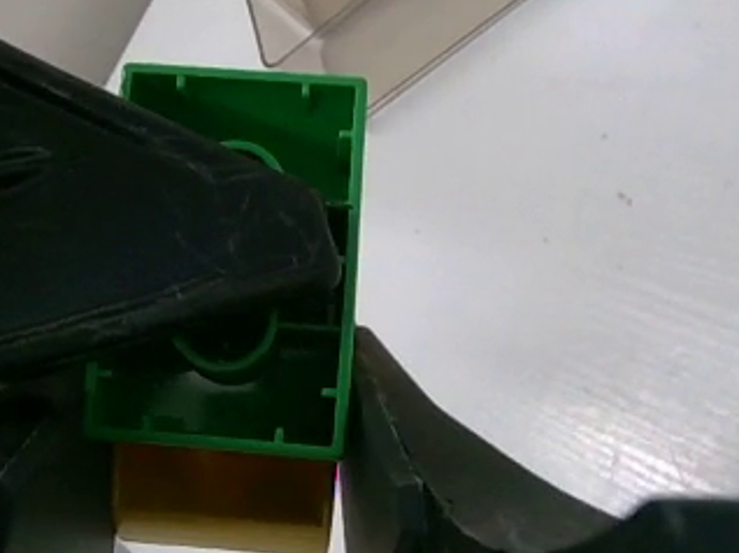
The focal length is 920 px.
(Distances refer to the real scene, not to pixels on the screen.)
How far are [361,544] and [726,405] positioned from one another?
27.0 cm

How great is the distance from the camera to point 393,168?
442mm

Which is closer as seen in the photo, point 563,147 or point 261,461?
point 261,461

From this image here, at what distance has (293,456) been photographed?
111mm

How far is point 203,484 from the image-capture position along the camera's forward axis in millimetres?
119

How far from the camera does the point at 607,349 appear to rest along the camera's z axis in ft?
1.118

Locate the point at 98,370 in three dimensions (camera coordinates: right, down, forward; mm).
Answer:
(-34, 12, 112)

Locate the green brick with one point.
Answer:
(305, 407)

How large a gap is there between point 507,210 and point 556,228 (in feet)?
0.086

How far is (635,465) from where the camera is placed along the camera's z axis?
1.046ft

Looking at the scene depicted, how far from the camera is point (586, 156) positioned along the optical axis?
377 mm

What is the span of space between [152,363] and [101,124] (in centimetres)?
3.2

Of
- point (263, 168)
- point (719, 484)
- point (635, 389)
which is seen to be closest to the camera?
point (263, 168)

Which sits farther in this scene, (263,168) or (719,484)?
(719,484)

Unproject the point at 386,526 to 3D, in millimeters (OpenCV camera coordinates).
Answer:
(1, 20, 73)

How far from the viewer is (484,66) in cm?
43.1

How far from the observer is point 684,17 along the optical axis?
374 millimetres
